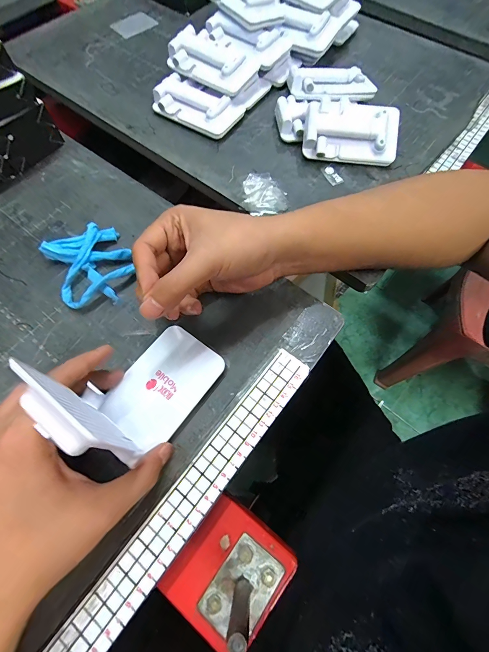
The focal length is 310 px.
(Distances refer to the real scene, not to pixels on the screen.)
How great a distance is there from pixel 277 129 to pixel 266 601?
483 millimetres

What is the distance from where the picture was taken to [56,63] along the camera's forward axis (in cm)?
45.3

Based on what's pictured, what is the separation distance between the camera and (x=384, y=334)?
1.22m

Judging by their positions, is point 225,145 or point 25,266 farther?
point 225,145

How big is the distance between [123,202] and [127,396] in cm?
22.5

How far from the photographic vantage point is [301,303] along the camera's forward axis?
30.2 centimetres

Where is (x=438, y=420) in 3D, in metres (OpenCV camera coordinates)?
(0.687, 0.333, 1.090)

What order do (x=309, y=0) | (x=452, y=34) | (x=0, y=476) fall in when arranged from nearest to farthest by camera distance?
1. (x=0, y=476)
2. (x=309, y=0)
3. (x=452, y=34)

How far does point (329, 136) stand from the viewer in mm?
361

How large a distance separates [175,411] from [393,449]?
24.1 centimetres

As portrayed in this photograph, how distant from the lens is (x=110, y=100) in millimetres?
420

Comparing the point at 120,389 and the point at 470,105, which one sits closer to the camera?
the point at 120,389

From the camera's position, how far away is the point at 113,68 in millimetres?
450

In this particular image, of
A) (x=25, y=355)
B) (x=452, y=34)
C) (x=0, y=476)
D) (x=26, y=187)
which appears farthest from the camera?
(x=452, y=34)

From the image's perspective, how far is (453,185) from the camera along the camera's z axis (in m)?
0.27

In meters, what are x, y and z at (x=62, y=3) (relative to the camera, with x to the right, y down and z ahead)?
(-0.336, -0.594, 0.570)

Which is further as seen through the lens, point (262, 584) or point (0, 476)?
point (262, 584)

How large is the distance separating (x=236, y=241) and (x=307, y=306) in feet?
0.36

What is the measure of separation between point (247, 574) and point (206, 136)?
45.6 centimetres

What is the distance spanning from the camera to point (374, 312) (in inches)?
49.16

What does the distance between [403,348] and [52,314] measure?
1.19 m

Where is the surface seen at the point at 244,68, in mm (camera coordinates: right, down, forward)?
(0, -329, 395)

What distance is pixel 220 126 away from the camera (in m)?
0.39
